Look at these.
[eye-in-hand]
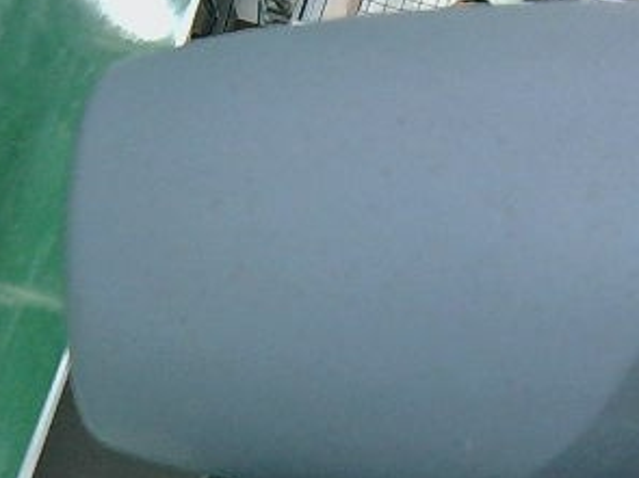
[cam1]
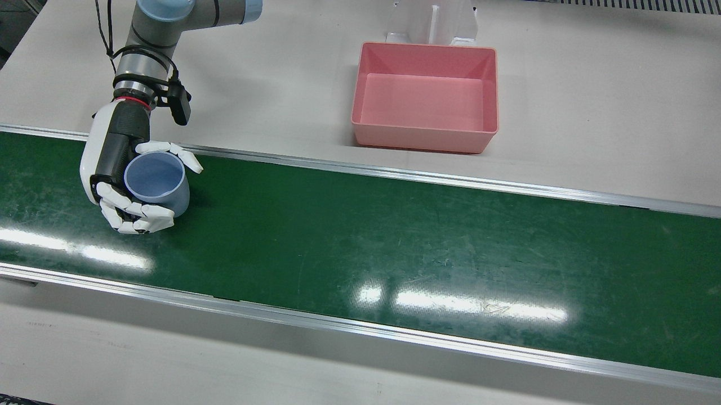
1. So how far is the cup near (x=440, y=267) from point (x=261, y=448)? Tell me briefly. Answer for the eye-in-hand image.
The actual distance between the cup near (x=440, y=267) and point (x=261, y=448) is close to 30 mm.
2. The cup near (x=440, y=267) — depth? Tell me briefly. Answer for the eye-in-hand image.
The distance from the camera to the cup near (x=440, y=267) is 93 mm.
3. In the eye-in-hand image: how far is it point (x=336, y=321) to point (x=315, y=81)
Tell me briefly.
As the crow flies, point (x=336, y=321) to point (x=315, y=81) is 27 mm.
